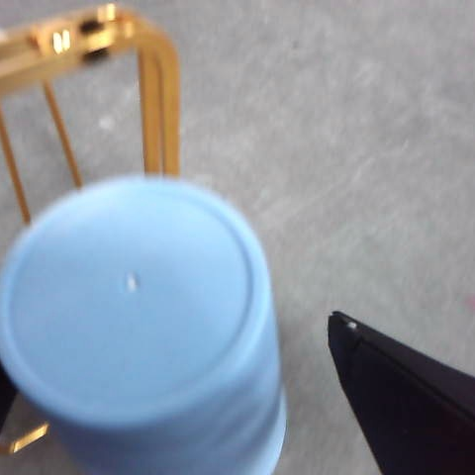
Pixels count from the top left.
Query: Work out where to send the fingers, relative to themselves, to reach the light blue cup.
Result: 10 millimeters left, 25 millimeters up, 29 millimeters back
